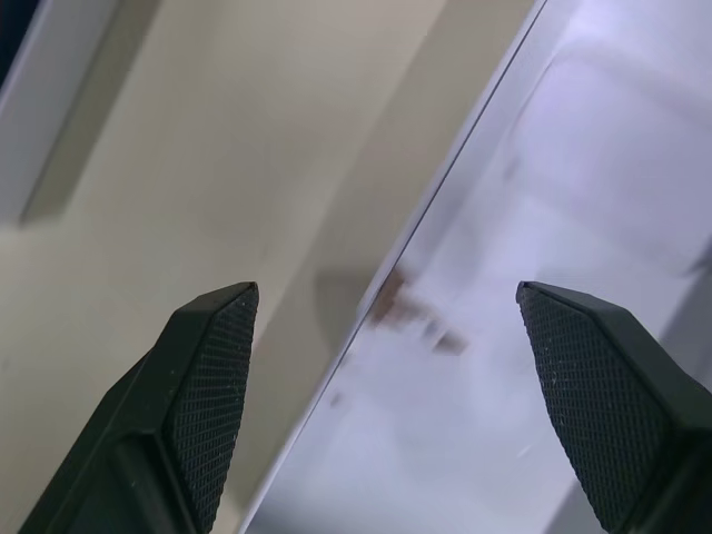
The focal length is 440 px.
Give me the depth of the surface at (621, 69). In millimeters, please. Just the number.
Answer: 129
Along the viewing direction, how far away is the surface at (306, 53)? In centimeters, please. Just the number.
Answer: 13.2
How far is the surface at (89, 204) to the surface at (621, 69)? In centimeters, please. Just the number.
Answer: 16.5
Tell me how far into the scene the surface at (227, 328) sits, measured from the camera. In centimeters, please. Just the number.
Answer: 8.0
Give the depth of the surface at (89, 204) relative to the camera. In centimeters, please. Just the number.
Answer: 13.3
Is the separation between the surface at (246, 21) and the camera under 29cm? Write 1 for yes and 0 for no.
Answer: 1
